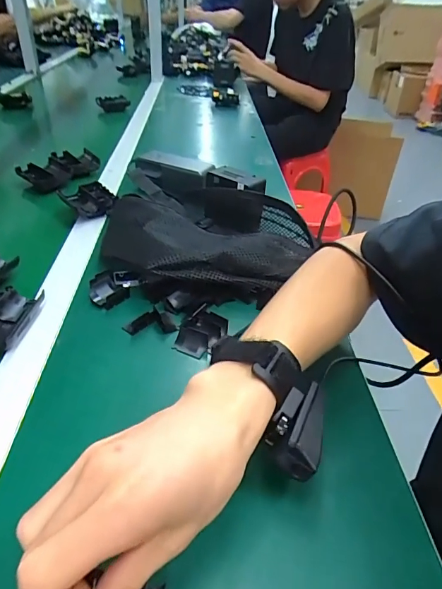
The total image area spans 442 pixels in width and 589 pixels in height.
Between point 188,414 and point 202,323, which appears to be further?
point 202,323

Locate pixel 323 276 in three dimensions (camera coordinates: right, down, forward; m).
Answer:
(0.087, -0.015, 0.352)

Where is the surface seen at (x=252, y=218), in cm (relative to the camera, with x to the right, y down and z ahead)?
(4.3, -10.3, 56.3)

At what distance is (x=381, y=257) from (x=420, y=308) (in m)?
0.049

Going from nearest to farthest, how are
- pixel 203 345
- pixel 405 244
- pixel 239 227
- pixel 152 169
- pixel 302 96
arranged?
pixel 405 244
pixel 203 345
pixel 239 227
pixel 152 169
pixel 302 96

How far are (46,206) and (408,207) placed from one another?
2.491 metres

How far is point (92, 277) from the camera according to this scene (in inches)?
18.67

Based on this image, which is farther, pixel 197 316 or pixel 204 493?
pixel 197 316

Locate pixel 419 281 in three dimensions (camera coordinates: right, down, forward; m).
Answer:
(0.142, -0.009, 0.298)

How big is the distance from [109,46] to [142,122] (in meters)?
1.407

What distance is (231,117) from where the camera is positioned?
1.110 metres

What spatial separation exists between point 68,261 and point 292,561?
18.35 inches

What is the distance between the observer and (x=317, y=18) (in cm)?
169.0

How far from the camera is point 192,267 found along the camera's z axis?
0.448m

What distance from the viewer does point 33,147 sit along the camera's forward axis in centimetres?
160.9

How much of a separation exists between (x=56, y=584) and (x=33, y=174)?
691mm

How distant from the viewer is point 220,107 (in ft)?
3.874

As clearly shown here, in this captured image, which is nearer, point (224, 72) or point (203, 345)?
point (203, 345)

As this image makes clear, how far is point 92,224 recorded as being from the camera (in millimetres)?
607

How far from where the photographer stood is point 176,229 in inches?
19.19

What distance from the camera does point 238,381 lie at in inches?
10.37

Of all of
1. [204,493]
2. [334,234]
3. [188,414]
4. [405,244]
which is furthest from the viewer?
[334,234]

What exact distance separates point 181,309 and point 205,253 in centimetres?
6.6
